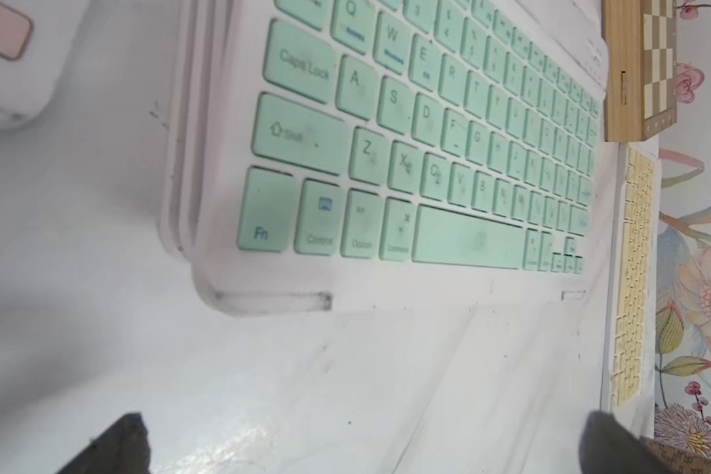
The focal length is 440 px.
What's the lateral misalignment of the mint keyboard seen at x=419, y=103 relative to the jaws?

Right 1.7 centimetres

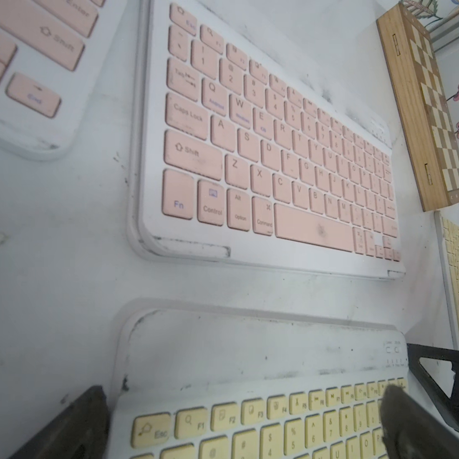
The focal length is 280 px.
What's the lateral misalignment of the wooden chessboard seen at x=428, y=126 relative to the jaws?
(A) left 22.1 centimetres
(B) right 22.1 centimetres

B

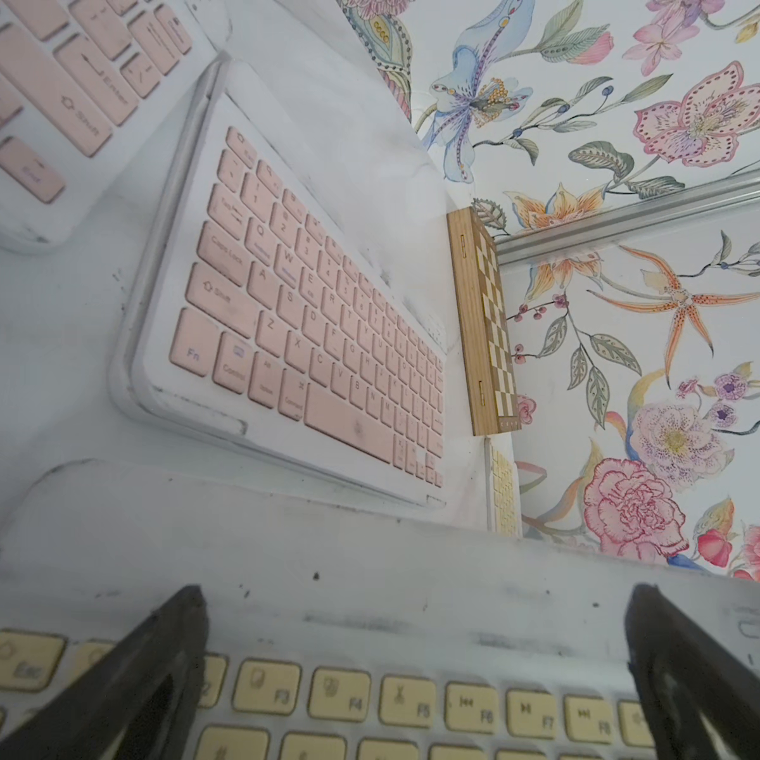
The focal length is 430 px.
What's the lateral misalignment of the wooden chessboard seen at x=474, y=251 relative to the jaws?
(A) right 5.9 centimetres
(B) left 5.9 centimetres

A

